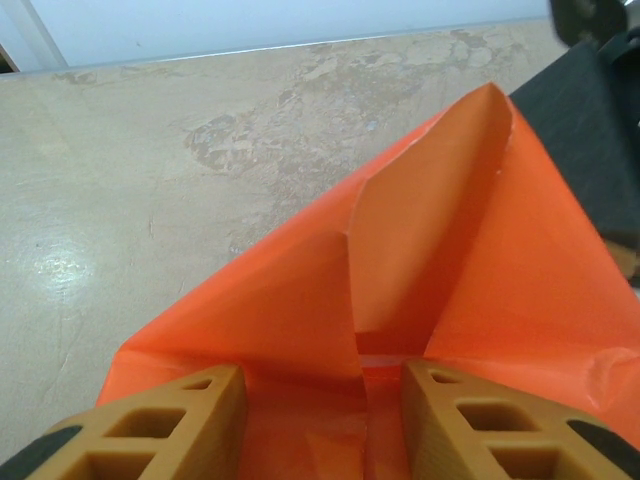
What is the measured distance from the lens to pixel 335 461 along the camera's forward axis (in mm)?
89

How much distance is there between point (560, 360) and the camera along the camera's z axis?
3.59 inches

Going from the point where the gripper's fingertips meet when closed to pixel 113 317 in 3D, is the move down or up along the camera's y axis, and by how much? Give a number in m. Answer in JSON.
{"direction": "down", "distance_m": 0.021}

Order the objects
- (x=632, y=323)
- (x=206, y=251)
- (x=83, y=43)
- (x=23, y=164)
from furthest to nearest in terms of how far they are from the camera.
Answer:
(x=83, y=43)
(x=23, y=164)
(x=206, y=251)
(x=632, y=323)

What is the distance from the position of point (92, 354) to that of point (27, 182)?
192mm

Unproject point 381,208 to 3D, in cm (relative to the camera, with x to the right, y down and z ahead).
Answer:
(1.2, -0.5, 6.9)

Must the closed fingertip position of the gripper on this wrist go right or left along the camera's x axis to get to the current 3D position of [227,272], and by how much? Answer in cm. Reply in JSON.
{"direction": "left", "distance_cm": 1.9}

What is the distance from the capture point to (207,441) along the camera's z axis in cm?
6.6

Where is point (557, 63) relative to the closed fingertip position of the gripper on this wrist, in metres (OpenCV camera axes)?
(0.068, -0.084, 0.016)

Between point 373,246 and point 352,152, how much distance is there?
0.293m

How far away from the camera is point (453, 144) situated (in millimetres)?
65

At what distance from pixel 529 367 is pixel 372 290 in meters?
0.046

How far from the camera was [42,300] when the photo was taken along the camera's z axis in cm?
27.7

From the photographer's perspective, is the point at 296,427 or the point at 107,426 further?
the point at 296,427

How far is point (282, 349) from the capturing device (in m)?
0.083

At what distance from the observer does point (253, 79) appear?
1.387 ft

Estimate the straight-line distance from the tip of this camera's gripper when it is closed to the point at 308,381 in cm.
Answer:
0.6

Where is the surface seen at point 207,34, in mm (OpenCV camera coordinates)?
(-143, -267, 510)

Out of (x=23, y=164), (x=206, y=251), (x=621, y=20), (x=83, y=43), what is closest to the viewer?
(x=621, y=20)

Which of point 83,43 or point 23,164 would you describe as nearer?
point 23,164

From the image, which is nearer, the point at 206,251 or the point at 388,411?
the point at 388,411

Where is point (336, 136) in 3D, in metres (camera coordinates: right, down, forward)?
(0.019, -0.095, 0.366)

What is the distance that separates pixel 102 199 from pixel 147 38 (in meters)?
0.291

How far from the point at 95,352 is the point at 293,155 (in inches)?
8.61

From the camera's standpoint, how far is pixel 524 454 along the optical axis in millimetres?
58

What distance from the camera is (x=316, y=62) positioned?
1.436 feet

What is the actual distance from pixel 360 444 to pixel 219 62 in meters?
0.450
